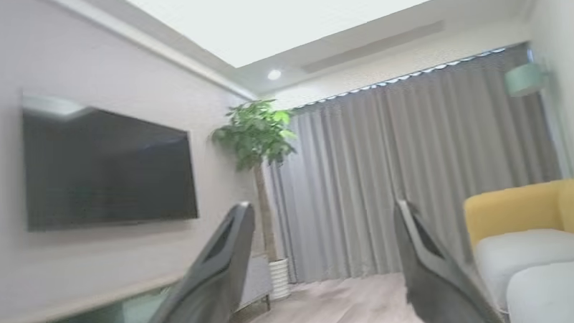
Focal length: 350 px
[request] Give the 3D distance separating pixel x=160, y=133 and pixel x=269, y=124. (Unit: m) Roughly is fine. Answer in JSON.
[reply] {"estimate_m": 1.1}
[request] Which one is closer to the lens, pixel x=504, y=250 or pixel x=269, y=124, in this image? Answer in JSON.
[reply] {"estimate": "pixel x=504, y=250"}
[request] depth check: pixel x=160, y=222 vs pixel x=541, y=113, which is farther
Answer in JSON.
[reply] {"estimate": "pixel x=541, y=113"}
